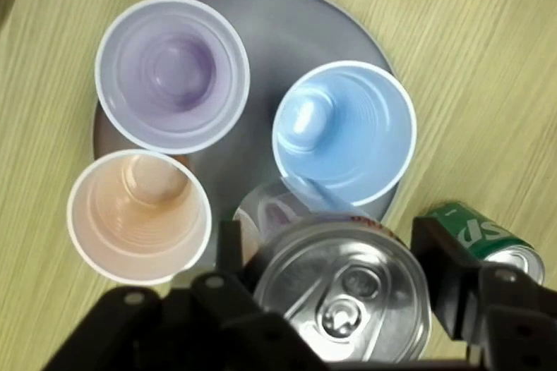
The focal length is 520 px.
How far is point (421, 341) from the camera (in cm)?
14.8
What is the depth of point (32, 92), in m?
0.428
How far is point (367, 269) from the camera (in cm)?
14.7
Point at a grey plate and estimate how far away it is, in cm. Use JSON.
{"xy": [300, 34], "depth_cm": 42.0}
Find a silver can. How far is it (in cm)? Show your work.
Pixel: (337, 274)
Edge pixels: (282, 231), (422, 352)
Size in the image = sqrt((422 - 282)^2 + (352 - 231)^2) = 185 px
Real size ≈ 5.3 cm
Distance from the camera = focal length * real size / size in the image = 520 * 5.3 / 185 = 14.9 cm
